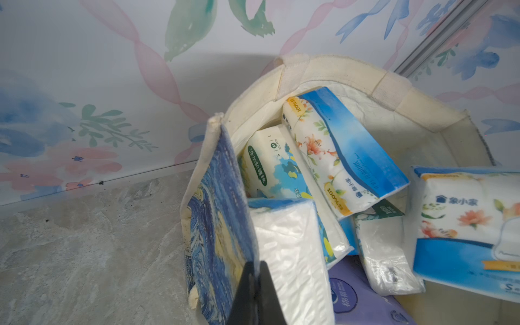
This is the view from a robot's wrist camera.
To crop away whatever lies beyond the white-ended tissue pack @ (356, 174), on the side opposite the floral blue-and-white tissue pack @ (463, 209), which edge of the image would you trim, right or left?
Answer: Left
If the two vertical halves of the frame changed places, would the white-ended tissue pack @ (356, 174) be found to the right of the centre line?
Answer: No
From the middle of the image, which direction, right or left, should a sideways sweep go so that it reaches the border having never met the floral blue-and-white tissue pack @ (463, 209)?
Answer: Left
